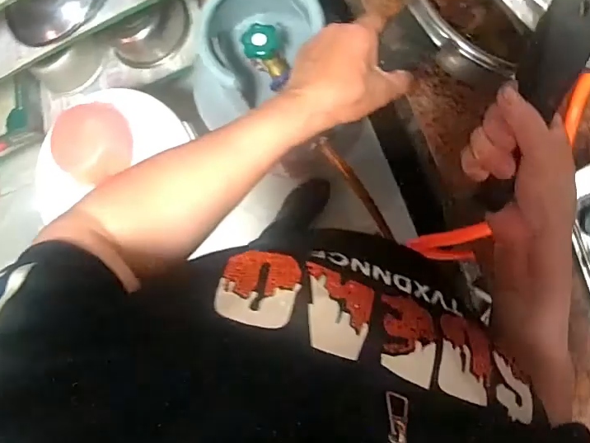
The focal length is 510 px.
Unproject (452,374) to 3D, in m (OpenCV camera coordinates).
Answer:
(0.089, 0.091, 0.277)

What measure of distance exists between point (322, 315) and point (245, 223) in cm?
109.1

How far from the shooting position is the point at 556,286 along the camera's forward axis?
0.33 meters

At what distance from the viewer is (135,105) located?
1106 millimetres

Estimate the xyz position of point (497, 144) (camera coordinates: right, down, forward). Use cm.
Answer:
(13.6, -4.8, 32.0)

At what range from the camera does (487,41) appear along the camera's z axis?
49.0cm

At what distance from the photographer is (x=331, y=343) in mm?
263

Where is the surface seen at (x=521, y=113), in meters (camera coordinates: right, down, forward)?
(0.148, -0.066, 0.304)

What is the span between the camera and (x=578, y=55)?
31.2cm

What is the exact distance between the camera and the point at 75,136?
96.1 cm

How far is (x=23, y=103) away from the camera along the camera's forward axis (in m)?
1.17

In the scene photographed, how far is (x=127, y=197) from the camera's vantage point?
34.1 cm

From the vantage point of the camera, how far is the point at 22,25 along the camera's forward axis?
0.96 m
